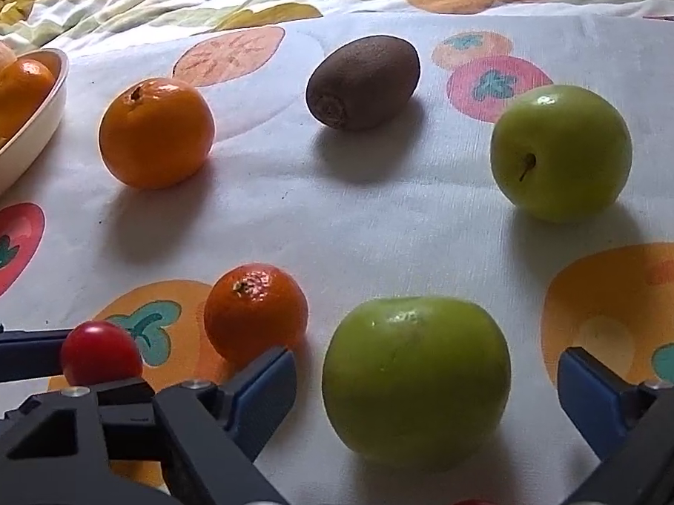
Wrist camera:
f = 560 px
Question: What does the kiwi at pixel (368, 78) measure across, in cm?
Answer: 6.1

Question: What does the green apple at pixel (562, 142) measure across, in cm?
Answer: 5.4

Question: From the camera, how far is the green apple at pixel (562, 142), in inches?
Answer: 7.5

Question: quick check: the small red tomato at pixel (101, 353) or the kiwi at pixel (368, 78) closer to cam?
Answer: small red tomato

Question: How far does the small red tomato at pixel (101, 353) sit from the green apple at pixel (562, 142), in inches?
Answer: 7.1

